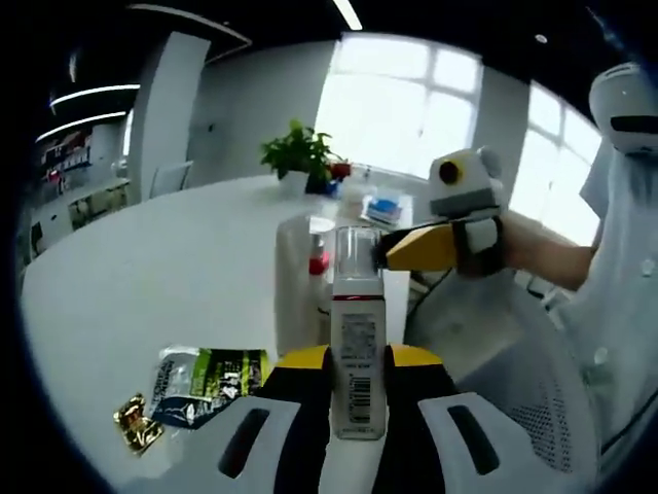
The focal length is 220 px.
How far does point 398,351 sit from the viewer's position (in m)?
0.096

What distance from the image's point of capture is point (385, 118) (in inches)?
76.78

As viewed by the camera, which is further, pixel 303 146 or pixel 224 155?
pixel 224 155

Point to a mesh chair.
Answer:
(504, 382)

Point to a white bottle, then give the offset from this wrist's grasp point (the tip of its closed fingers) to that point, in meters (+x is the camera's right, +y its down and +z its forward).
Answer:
(358, 360), offset (0.007, 0.004, -0.024)

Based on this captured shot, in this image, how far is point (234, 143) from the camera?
87.42 inches

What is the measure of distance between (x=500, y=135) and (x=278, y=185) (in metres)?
2.321

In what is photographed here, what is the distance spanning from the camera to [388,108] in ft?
6.232

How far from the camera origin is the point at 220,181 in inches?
96.17

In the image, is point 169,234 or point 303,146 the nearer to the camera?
point 169,234

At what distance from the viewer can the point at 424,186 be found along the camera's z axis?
6.954ft

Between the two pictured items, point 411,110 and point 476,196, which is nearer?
point 476,196

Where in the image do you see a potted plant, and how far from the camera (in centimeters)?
[298,154], 88.0 centimeters

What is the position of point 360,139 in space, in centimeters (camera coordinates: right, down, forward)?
(10.9, -119.2, 207.2)

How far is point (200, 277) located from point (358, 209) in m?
0.643

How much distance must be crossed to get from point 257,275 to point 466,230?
1.229 feet

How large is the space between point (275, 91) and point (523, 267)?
9.236 feet

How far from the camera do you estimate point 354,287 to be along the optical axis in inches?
4.45

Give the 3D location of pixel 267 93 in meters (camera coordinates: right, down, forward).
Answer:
(-0.982, -1.907, 1.948)

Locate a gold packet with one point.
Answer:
[134,422]

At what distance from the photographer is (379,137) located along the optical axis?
2034 millimetres
